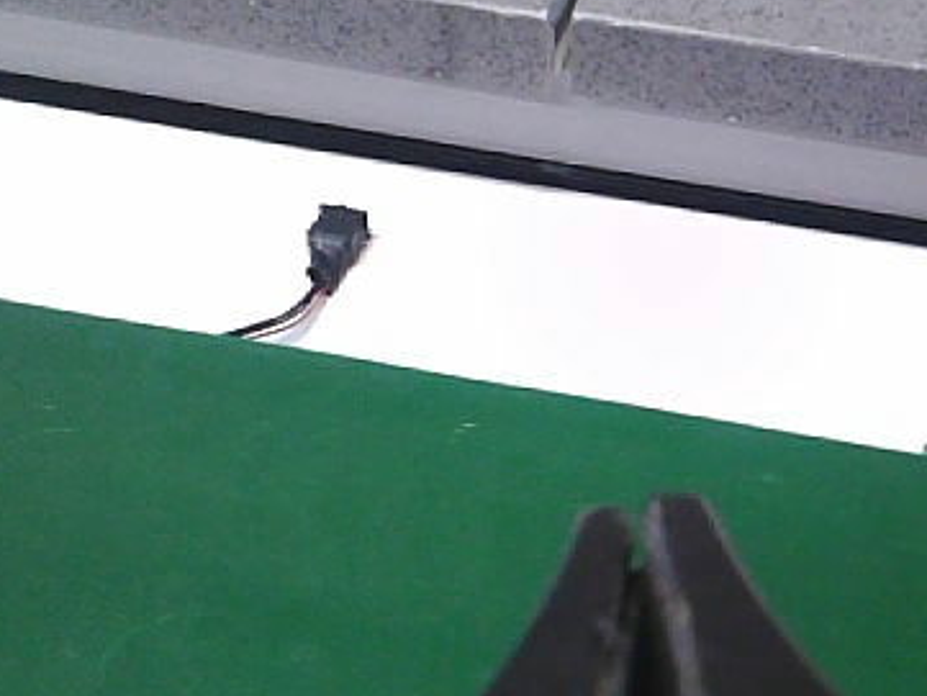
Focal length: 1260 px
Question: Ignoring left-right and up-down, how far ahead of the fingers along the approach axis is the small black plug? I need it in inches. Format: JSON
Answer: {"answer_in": 15.2}

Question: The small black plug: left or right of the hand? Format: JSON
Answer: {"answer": "left"}

